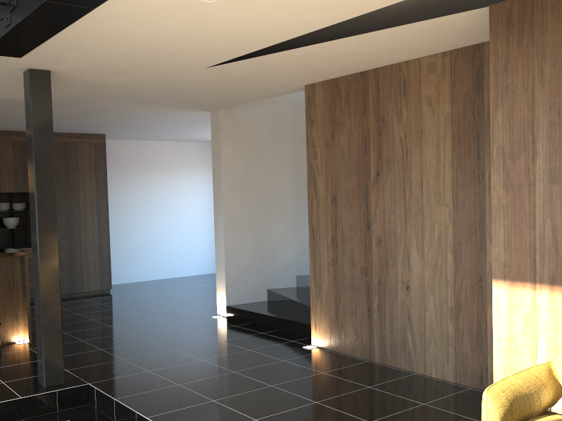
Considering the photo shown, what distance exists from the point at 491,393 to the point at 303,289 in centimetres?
525

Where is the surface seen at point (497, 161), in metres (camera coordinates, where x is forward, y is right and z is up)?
(3.89, 1.32, 0.30)

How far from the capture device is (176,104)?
7.62m

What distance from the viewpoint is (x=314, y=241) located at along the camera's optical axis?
6522 mm

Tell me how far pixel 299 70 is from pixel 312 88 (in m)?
0.70

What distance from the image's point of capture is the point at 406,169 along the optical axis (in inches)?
217

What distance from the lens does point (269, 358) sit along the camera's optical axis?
6.13 m

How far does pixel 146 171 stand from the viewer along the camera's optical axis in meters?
12.2

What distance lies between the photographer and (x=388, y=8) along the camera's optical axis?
504 centimetres

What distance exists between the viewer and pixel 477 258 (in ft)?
16.3

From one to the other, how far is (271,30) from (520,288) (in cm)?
231

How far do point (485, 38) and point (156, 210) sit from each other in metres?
8.63

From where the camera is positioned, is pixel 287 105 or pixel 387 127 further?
pixel 287 105

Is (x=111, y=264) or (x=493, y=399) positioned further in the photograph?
(x=111, y=264)

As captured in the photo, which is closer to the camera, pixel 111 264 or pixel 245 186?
pixel 245 186

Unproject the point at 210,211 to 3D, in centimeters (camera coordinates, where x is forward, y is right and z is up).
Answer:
(1308, -145, -2)

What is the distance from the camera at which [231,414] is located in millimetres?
4598

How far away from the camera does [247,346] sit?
6.65 m

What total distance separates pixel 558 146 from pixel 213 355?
398 centimetres

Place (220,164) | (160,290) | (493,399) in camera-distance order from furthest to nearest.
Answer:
(160,290) > (220,164) > (493,399)

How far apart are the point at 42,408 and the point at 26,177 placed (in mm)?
5625

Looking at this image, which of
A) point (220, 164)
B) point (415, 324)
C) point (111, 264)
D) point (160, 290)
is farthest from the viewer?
point (111, 264)

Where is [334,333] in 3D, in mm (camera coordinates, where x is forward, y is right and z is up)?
(6329, 533, -1229)
